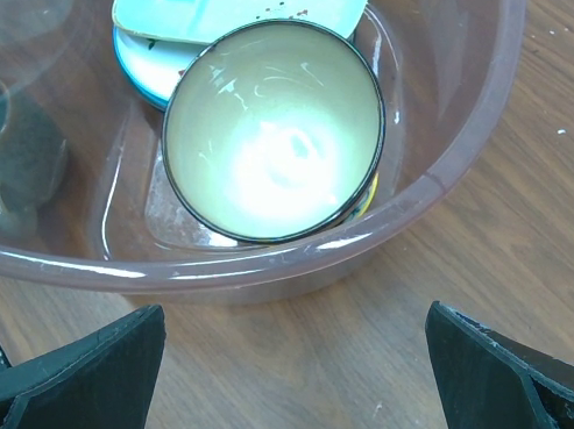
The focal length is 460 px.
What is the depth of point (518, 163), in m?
0.387
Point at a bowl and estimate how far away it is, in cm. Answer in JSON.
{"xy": [274, 129], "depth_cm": 29.4}
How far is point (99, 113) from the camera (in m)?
0.429
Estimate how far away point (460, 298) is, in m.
0.352
